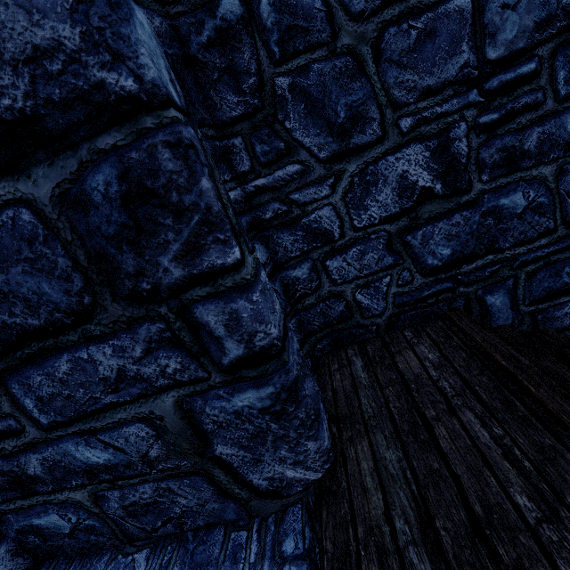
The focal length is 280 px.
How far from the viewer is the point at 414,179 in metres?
2.52

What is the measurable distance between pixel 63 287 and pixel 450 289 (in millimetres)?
3057

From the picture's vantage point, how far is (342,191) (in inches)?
102

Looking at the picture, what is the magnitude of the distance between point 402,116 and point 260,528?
122 inches

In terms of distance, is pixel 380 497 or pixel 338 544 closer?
pixel 338 544

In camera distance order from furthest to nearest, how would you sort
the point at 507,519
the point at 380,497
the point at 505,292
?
the point at 505,292 → the point at 380,497 → the point at 507,519

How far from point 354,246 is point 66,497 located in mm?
2800

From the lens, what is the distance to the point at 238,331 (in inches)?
51.2

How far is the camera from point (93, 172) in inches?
42.7

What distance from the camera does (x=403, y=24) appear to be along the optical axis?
2.16 metres

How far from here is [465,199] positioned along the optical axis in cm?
255

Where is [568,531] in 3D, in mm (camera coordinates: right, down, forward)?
(1170, 1016, 1176)

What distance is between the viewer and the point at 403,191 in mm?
2553

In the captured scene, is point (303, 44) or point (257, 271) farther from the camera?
point (303, 44)

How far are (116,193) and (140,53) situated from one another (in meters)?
0.50

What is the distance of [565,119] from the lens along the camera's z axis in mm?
2303

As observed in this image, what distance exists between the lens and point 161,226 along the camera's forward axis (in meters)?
1.14

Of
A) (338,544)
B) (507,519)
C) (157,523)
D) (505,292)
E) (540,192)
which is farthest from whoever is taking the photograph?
(505,292)

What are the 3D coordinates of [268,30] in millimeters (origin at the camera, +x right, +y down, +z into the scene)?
(-128, -1976, 2215)

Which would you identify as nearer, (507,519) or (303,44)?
(507,519)

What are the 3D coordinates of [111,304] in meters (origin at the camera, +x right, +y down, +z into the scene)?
(-0.77, 0.09, 1.27)

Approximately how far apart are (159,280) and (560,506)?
2007 mm

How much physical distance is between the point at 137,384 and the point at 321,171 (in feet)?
7.05
